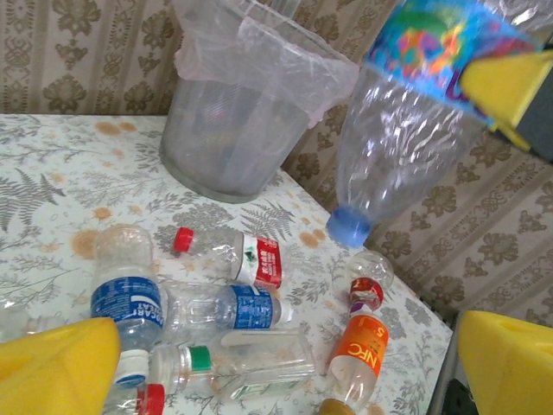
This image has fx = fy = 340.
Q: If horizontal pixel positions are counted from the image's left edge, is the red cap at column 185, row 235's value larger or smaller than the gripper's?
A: smaller
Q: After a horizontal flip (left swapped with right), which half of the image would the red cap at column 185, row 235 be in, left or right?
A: right
